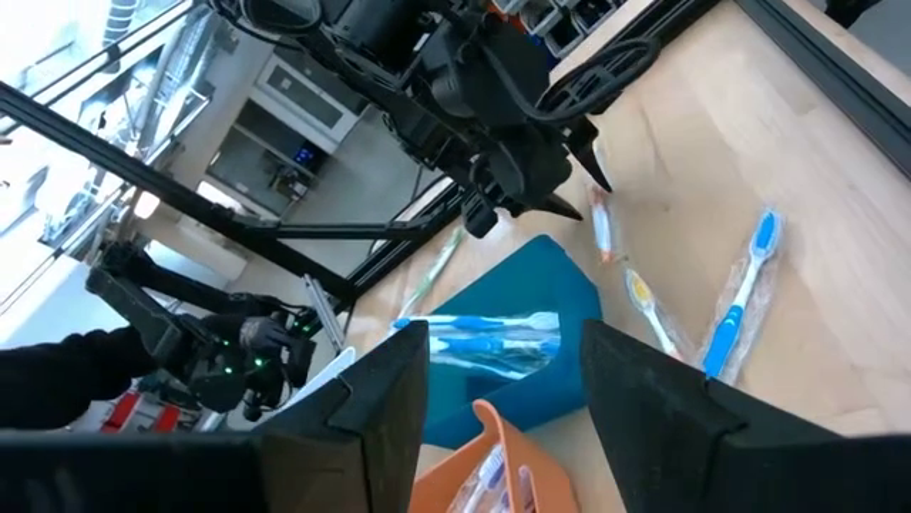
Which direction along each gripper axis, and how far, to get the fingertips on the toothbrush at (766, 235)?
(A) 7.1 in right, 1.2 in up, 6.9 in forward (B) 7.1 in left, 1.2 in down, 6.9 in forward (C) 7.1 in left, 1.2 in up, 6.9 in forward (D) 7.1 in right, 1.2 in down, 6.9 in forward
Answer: (D)
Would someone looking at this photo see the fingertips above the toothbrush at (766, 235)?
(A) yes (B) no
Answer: (B)
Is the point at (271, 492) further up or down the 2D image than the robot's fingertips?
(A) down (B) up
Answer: (A)
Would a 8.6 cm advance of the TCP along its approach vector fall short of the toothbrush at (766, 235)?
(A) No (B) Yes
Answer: (B)
